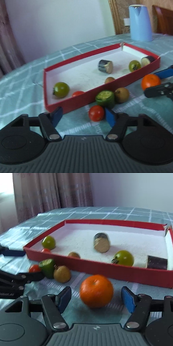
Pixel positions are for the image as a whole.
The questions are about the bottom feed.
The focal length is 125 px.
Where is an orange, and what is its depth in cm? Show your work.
Pixel: (96, 291)
Opposite edges: (84, 303), (108, 279)
Span in the image = √((108 − 84)² + (303 − 279)²) = 34 px
Actual span ≈ 3.8 cm
Depth = focal length × actual span / span in the image = 125 × 3.8 / 34 = 14.0 cm
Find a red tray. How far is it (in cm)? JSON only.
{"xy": [131, 272], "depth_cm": 17.1}
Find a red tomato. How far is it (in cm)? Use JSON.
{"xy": [34, 268], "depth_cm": 20.7}
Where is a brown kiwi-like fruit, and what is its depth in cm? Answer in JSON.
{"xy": [62, 273], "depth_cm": 19.0}
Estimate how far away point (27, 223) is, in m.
0.574
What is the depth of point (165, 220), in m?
0.423
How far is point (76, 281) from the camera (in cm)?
19.8
